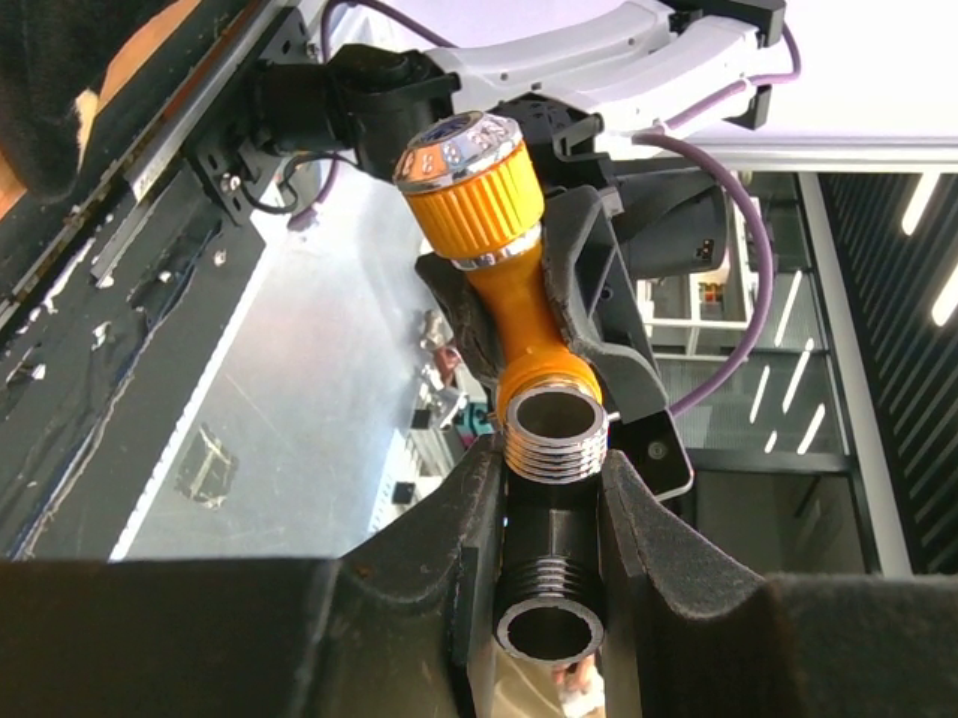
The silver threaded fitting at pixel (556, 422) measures 2.0 cm across.
